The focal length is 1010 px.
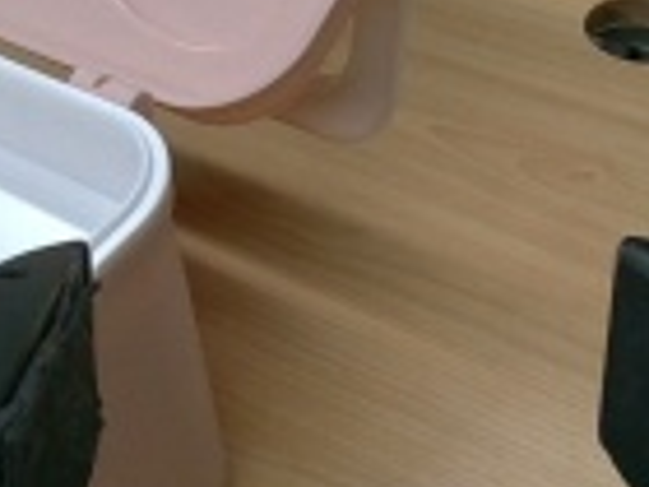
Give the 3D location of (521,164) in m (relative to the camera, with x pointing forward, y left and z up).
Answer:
(0.391, -0.075, 0.030)

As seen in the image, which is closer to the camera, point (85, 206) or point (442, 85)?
point (85, 206)

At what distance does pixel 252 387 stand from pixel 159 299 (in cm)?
11.4

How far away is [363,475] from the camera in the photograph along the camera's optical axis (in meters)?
0.30

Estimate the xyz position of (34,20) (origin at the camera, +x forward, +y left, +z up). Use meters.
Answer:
(0.279, 0.082, 0.063)

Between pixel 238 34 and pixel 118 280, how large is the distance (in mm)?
89

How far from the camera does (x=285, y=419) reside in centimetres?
31.8

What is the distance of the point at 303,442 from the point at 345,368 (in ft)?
0.10

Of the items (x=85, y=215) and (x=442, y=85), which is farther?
(x=442, y=85)

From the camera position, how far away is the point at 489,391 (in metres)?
0.32

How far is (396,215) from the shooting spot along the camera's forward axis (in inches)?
14.79

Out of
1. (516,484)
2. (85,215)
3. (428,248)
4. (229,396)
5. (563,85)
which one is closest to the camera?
(85,215)

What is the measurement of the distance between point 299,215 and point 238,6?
0.405ft

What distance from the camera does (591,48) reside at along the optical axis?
0.44m

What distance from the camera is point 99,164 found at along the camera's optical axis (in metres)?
0.23

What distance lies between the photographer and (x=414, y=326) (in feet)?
1.12

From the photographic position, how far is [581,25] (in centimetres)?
44.7
